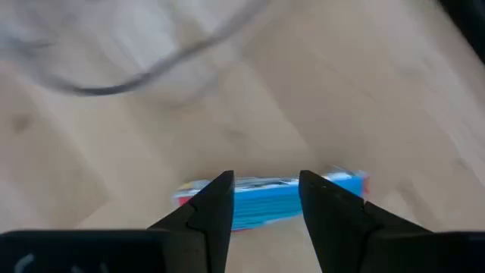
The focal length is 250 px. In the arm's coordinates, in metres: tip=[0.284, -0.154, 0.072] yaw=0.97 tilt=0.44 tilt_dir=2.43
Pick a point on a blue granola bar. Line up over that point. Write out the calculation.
Blue granola bar: pixel (273, 199)
Spot straight below the gripper: (252, 170)
Offset right in the picture ~ 0.012 m
Offset up in the picture ~ -0.017 m
Picture right, in the arm's axes = (cos(yaw), sin(yaw)) = (cos(0.97), sin(0.97)) = (0.565, 0.825)
Picture up, in the arm's axes = (-sin(yaw), cos(yaw)) = (-0.825, 0.565)
Move = offset right * picture right + offset up * picture up = 0.012 * (0.565, 0.825) + (-0.017) * (-0.825, 0.565) = (0.021, 0.000) m
Target = tip + move = (0.284, -0.154) + (0.021, 0.000) = (0.305, -0.154) m
Length of the move = sqrt(0.021**2 + 0.000**2) = 0.021 m
Lined up before moving (within 0.02 m)? 0.021 >= 0.02, so no
